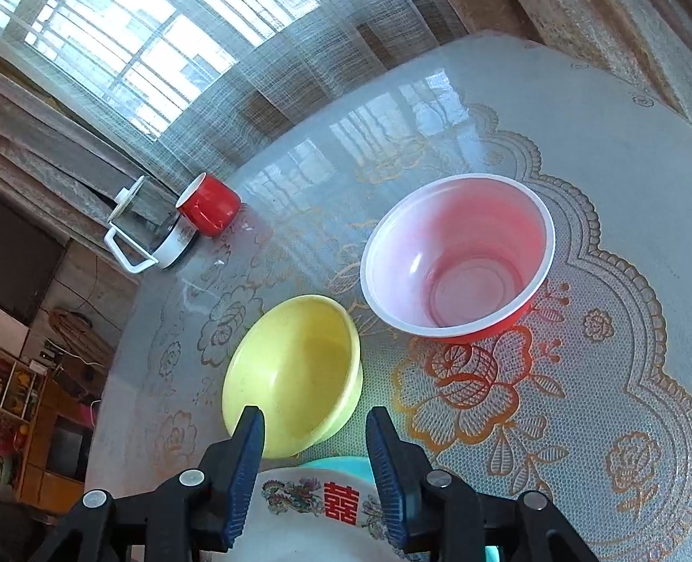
**From the camera, how far is the yellow bowl at (292, 375)?**
25.1 cm

**What's the z-distance of the point at (93, 476) from the camera?**
36.8 cm

**Tell me how far into the scene the point at (384, 151) sits, measured from the camera.**
38.2 cm

**Which is farther out, the point at (377, 310) or the point at (61, 196)?**
The point at (61, 196)

**Say which is more distant from the camera: the point at (140, 502) or the point at (157, 104).**
The point at (157, 104)

**What distance is the point at (86, 423) from the camera at?**
191.2 cm

